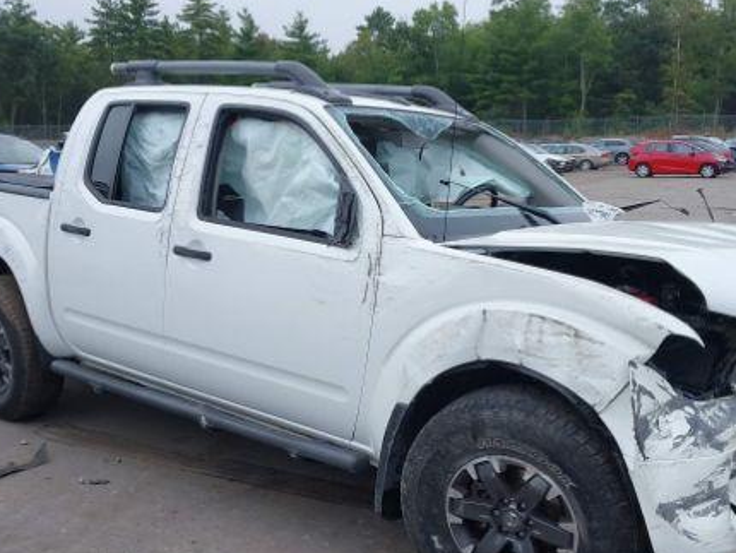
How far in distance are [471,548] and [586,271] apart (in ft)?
3.85

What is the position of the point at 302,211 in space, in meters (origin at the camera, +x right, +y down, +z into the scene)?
(-0.28, -0.28, 3.99)

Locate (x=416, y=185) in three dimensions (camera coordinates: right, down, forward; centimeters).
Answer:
(21, -40, 404)

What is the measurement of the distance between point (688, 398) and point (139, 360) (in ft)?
8.86

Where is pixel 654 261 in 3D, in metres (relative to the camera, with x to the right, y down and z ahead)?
(0.96, -0.05, 3.08)

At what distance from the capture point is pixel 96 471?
15.8 ft

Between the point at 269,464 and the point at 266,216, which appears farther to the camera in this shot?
the point at 269,464

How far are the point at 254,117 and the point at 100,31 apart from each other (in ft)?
266

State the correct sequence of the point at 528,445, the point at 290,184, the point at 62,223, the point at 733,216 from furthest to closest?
the point at 733,216
the point at 62,223
the point at 290,184
the point at 528,445

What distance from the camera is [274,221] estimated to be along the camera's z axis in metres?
4.06

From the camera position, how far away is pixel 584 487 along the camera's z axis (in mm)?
3025

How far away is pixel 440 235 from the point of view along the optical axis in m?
3.70

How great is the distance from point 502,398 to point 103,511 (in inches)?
84.1

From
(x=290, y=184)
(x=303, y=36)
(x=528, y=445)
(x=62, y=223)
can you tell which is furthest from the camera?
(x=303, y=36)

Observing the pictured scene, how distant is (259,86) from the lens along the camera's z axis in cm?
438

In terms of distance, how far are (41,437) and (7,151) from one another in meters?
12.2

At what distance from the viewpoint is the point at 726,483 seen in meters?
2.97

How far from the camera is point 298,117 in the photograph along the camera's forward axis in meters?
4.01

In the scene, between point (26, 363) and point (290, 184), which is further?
point (26, 363)

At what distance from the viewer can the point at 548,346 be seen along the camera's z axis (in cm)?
309

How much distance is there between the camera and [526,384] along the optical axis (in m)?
3.30

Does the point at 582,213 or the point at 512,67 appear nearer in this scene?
the point at 582,213

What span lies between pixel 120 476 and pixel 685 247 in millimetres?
3065
